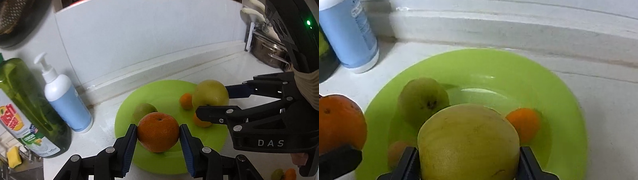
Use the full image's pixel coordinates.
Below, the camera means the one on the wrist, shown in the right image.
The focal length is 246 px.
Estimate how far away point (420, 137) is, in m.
0.112
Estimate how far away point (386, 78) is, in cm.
31.1
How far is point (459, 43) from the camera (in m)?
0.335
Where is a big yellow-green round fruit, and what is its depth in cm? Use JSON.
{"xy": [468, 161], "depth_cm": 9.6}
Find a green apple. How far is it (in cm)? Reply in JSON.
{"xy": [421, 98], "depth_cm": 21.7}
